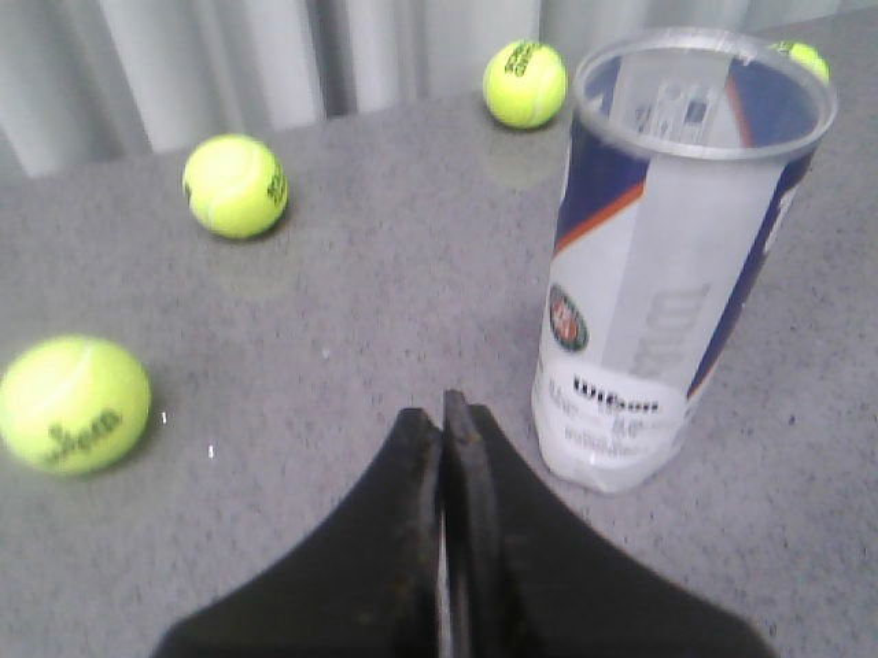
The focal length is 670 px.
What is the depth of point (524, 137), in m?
0.551
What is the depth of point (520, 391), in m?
0.377
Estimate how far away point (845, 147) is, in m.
0.527
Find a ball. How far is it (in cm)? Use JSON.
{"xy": [74, 394], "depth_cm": 31.2}
